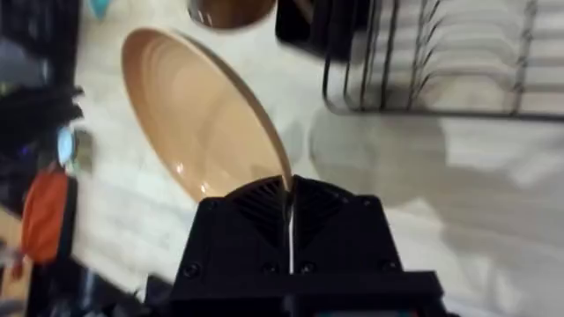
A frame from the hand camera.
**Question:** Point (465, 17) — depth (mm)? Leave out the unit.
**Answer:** 392

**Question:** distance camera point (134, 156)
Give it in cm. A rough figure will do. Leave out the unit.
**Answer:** 74

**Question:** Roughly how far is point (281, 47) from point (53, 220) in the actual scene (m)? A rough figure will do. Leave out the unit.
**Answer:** 0.78

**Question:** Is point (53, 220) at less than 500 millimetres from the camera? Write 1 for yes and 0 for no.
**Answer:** 0

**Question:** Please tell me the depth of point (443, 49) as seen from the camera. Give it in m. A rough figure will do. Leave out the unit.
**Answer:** 0.40

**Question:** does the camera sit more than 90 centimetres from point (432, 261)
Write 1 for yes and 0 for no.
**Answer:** 0

